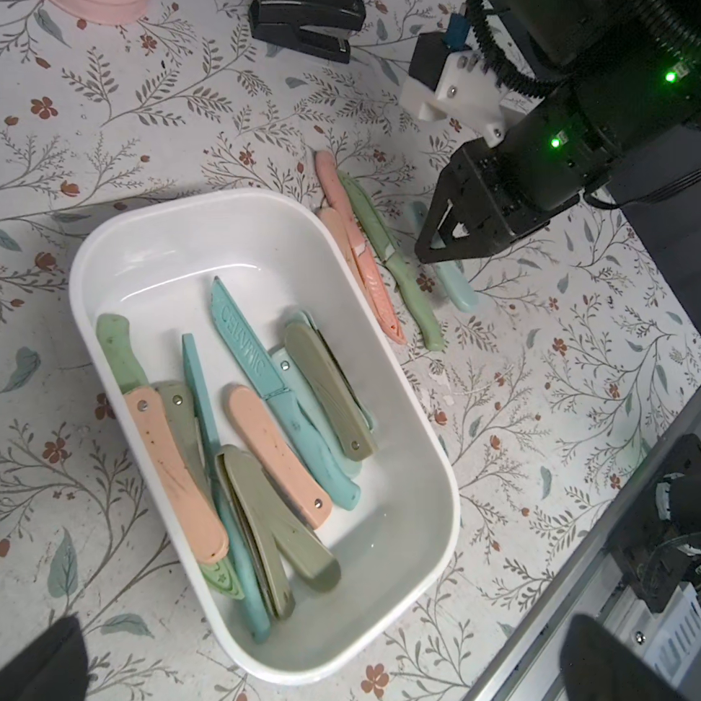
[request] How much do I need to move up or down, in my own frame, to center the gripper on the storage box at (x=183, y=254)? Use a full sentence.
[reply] In end-effector coordinates, the vertical delta from the gripper's pointing axis to the storage box at (x=183, y=254) is 0.3 centimetres up.
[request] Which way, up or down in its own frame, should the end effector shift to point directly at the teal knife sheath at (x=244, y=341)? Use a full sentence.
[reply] For pointing at the teal knife sheath at (x=244, y=341), the required vertical shift in the tool frame is down.
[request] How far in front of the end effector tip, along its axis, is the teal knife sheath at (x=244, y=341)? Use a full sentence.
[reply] Ignoring sideways offset, the teal knife sheath at (x=244, y=341) is ahead of the fingertips along the approach axis by 24.1 centimetres.
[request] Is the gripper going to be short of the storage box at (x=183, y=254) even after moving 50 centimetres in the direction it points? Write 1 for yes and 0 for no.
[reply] 0
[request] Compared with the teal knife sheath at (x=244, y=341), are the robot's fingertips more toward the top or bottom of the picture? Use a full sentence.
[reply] The robot's fingertips are closer to the bottom edge than the teal knife sheath at (x=244, y=341).
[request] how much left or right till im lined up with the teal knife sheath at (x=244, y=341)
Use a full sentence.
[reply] The off-center distance of the teal knife sheath at (x=244, y=341) from the gripper centerline is 5.2 centimetres left.
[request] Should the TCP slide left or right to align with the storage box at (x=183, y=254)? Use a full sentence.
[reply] Relative to my fingers, the storage box at (x=183, y=254) is on my left.
